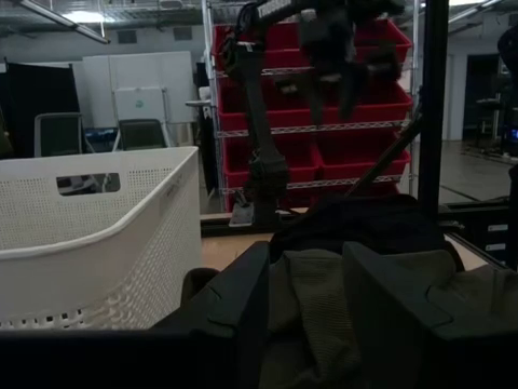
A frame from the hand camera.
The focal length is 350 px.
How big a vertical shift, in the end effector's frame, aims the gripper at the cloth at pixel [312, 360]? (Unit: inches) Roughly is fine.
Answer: Move 4 inches down.
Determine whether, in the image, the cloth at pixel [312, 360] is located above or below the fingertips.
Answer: In the image, the cloth at pixel [312, 360] is below the fingertips.
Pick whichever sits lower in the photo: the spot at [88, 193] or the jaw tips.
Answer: The jaw tips are lower in the photo.
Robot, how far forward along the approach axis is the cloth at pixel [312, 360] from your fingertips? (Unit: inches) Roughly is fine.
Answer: The cloth at pixel [312, 360] is 3 inches ahead.
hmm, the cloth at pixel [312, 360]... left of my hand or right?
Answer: From what I can see, right.
